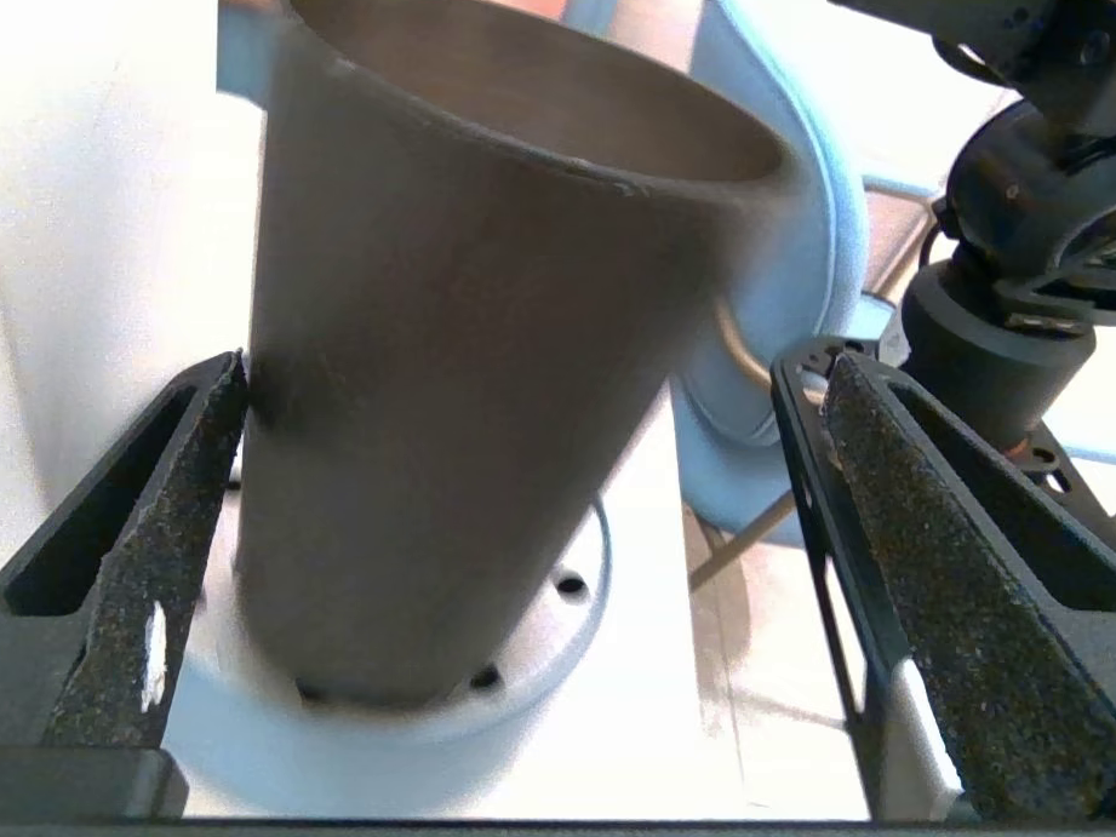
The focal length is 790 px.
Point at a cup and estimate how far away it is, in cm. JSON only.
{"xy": [463, 366], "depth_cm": 10.8}
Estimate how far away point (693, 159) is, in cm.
13.5
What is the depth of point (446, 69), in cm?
14.1
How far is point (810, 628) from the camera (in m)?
1.231
